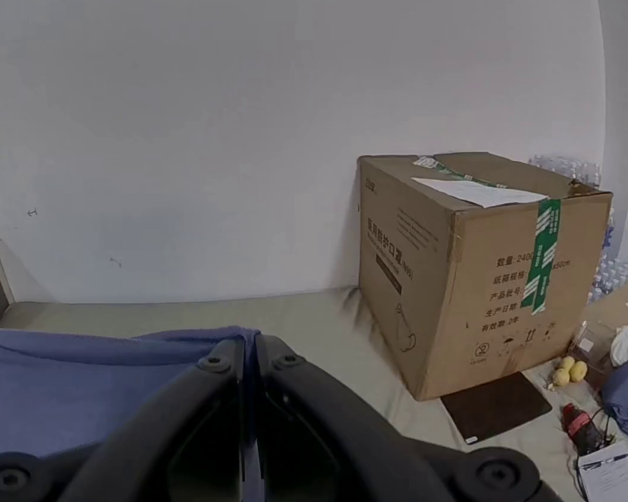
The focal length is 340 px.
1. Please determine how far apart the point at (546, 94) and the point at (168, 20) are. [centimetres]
They're about 154.1 centimetres apart.
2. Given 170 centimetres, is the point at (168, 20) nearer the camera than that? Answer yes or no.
Yes.
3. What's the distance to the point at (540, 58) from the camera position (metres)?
1.100 metres from the camera.
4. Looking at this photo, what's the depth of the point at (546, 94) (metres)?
Close to 1.174 metres.
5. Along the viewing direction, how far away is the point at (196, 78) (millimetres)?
The camera is 923 millimetres from the point at (196, 78).
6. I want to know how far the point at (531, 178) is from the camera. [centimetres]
Somewhere near 83.4 centimetres.
